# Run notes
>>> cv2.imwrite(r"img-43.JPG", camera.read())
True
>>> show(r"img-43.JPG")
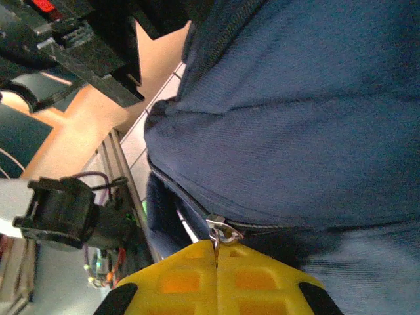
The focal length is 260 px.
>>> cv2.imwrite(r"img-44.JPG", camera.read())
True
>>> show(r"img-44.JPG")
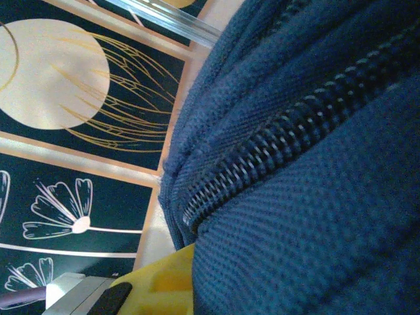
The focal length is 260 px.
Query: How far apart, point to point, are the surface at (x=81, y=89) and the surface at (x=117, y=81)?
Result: 8.4 cm
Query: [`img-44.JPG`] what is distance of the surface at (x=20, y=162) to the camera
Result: 53.3 cm
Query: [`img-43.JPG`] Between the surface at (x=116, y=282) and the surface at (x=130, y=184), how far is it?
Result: 16.8 cm
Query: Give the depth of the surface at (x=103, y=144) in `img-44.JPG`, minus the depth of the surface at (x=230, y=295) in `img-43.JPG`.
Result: 54.3 cm
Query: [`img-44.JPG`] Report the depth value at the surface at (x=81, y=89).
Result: 59.1 cm
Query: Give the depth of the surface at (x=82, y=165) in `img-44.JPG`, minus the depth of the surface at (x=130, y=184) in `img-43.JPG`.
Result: 10.0 cm
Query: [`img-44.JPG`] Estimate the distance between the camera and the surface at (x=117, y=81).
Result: 62.6 cm
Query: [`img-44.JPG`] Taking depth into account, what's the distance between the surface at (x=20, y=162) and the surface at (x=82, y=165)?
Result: 11.7 cm
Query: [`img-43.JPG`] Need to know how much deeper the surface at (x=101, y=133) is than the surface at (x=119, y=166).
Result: 10.9 cm
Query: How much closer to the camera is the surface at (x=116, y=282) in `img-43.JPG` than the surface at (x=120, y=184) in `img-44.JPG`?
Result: 22.4 cm
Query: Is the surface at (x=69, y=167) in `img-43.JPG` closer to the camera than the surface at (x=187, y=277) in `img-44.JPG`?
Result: no
